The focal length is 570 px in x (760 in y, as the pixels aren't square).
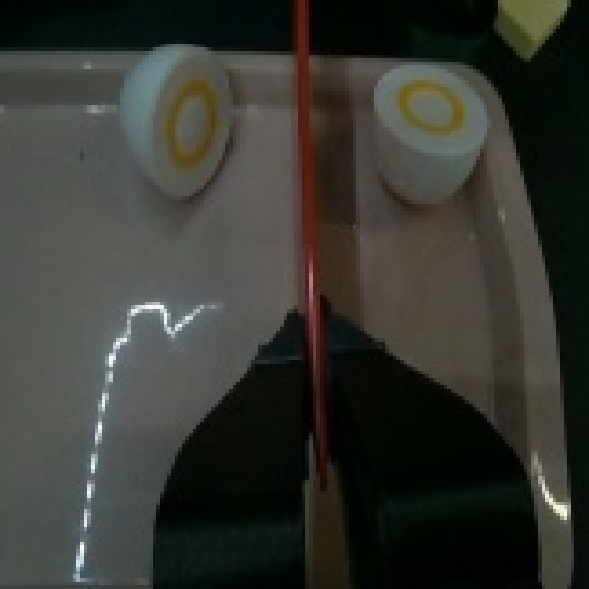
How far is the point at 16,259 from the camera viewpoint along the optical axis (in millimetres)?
218

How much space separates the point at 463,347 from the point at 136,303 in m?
0.120

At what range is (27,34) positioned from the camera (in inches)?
9.99

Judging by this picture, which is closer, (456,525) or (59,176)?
(456,525)

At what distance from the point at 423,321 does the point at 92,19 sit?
0.592 feet

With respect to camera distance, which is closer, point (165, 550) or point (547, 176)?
point (165, 550)

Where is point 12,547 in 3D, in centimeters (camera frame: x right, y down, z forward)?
(-9.1, 6.1, 18.9)

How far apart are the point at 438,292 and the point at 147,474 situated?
11.3 centimetres

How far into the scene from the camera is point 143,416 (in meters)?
0.200

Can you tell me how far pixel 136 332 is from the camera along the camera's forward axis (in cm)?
21.0

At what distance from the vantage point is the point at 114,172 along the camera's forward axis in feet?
0.748

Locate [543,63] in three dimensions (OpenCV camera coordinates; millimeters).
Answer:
(114, -79, 252)

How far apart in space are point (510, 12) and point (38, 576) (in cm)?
24.9

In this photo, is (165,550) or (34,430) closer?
(165,550)

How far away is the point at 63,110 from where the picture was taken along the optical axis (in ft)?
0.766

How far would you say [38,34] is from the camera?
254 mm

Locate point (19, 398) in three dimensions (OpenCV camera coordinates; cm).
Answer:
(-9.6, 2.7, 20.3)

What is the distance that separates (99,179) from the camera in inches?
8.94

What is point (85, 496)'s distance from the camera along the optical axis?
0.637 feet

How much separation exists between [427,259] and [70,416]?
0.135 metres

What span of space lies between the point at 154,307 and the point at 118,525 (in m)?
0.058
